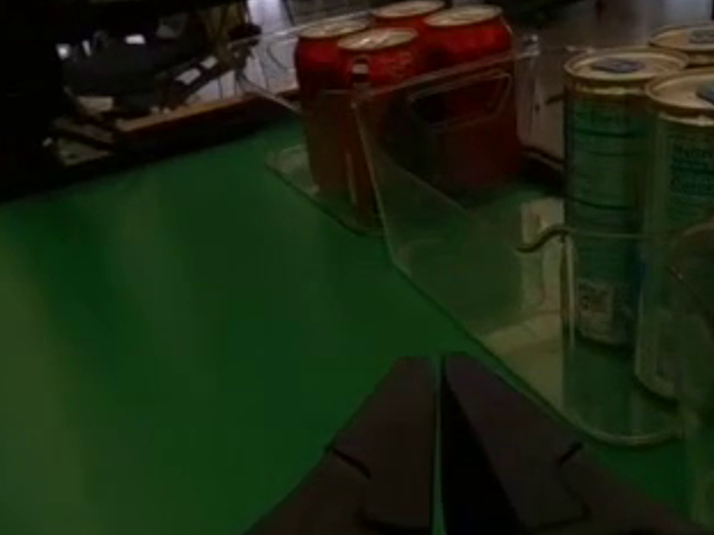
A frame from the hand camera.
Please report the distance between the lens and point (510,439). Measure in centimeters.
Around 7.8 cm.
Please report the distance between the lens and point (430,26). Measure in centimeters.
Around 53.4 cm.
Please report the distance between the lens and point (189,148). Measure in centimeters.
Around 75.9 cm.
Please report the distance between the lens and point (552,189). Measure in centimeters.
Around 55.1 cm.
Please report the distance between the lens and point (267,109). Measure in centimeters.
Around 80.8 cm.
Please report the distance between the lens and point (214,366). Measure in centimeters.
Around 40.9 cm.
